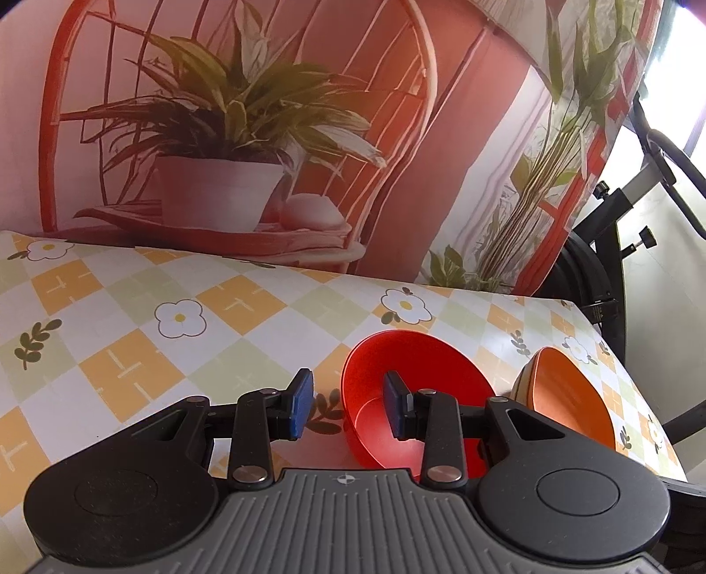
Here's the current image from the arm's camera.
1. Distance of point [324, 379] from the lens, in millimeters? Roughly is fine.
241 millimetres
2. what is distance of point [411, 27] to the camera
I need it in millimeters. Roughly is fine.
245 millimetres
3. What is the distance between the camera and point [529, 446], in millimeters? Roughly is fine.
64 millimetres
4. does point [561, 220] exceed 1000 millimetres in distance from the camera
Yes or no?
no
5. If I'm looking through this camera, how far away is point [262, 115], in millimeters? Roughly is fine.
284 millimetres
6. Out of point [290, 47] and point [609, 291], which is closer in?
point [290, 47]
